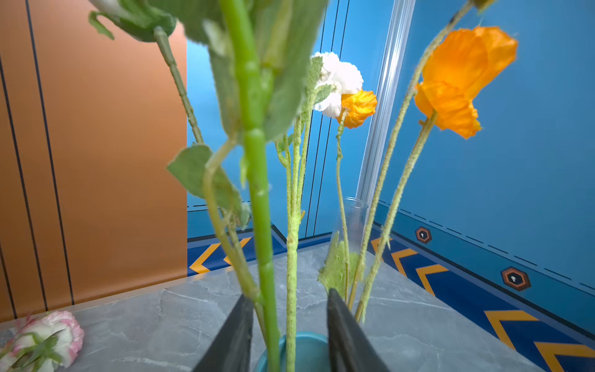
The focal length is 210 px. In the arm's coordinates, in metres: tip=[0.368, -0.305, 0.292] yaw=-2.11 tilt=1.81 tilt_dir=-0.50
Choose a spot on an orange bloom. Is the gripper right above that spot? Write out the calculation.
Orange bloom: at (476, 53)
Spot straight below the gripper: below the image
Error right in the image ≈ 0.081 m
Error up in the image ≈ 0.038 m
Image right, in the arm's axes = (cos(yaw), sin(yaw)) = (cos(-2.11), sin(-2.11)) = (-0.513, -0.858)
Image up, in the arm's axes = (-sin(yaw), cos(yaw)) = (0.858, -0.513)
Move = error right * image right + error up * image up = 0.081 * (-0.513, -0.858) + 0.038 * (0.858, -0.513) = (-0.009, -0.089) m
Goal = tip + move = (0.368, -0.305) + (-0.009, -0.089) = (0.359, -0.394) m
Distance to move = sqrt((-0.009)^2 + (-0.089)^2) = 0.089 m
Lined up (within 0.02 m)? 0.089 >= 0.02, so no
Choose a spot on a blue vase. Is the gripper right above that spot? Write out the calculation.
Blue vase: at (310, 343)
Spot straight below the gripper: below the image
Error right in the image ≈ 0.025 m
Error up in the image ≈ 0.040 m
Image right, in the arm's axes = (cos(yaw), sin(yaw)) = (cos(-2.11), sin(-2.11)) = (-0.513, -0.858)
Image up, in the arm's axes = (-sin(yaw), cos(yaw)) = (0.858, -0.513)
Move = error right * image right + error up * image up = 0.025 * (-0.513, -0.858) + 0.040 * (0.858, -0.513) = (0.021, -0.042) m
Goal = tip + move = (0.368, -0.305) + (0.021, -0.042) = (0.389, -0.347) m
Distance to move = sqrt(0.021^2 + (-0.042)^2) = 0.047 m
Lined up (within 0.02 m)? 0.047 >= 0.02, so no
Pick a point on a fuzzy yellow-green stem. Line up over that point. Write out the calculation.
Fuzzy yellow-green stem: at (414, 81)
Spot straight below the gripper: below the image
Error right in the image ≈ 0.063 m
Error up in the image ≈ 0.060 m
Image right, in the arm's axes = (cos(yaw), sin(yaw)) = (cos(-2.11), sin(-2.11)) = (-0.513, -0.858)
Image up, in the arm's axes = (-sin(yaw), cos(yaw)) = (0.858, -0.513)
Move = error right * image right + error up * image up = 0.063 * (-0.513, -0.858) + 0.060 * (0.858, -0.513) = (0.019, -0.085) m
Goal = tip + move = (0.368, -0.305) + (0.019, -0.085) = (0.387, -0.390) m
Distance to move = sqrt(0.019^2 + (-0.085)^2) = 0.087 m
Lined up before moving (within 0.02 m)? 0.087 >= 0.02, so no
